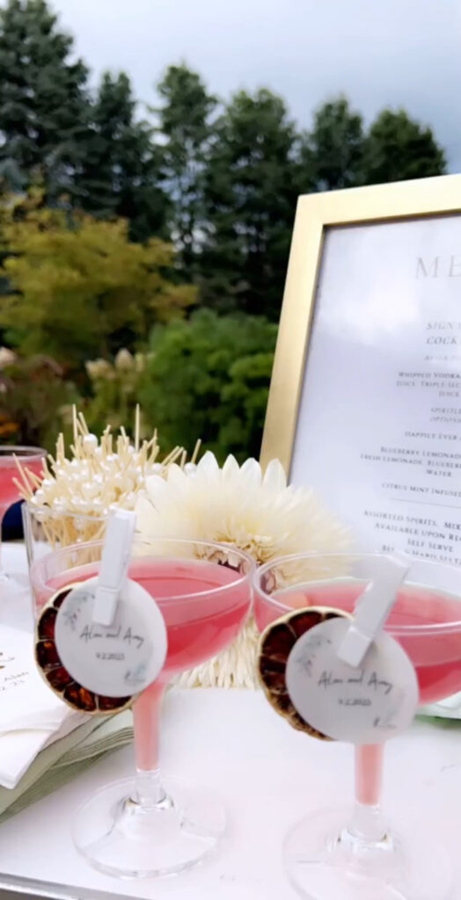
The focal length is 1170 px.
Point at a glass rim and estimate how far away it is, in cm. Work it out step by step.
Location: (151, 540)
Endpoints: (34, 561), (254, 566)
Size in pixels = √((254 − 34)² + (566 − 561)²) = 220 px
True size ≈ 9.7 cm
Distance from the camera = focal length × true size ÷ size in pixels = 1170 × 9.7 ÷ 220 = 51.6 cm
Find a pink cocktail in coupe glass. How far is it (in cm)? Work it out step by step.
Location: (193, 638)
Endpoints: (144, 875), (171, 540)
Size in pixels = √((171 − 144)² + (875 − 540)²) = 336 px
True size ≈ 14.6 cm
Distance from the camera = focal length × true size ÷ size in pixels = 1170 × 14.6 ÷ 336 = 50.8 cm
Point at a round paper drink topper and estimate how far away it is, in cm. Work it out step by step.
Location: (100, 648)
Endpoints: (37, 659), (164, 635)
Size in pixels = √((164 − 37)² + (659 − 635)²) = 129 px
True size ≈ 5.0 cm
Distance from the camera = focal length × true size ÷ size in pixels = 1170 × 5.0 ÷ 129 = 45.3 cm
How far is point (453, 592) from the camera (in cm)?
49.5
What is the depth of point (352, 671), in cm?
43.1
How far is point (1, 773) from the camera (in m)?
0.493
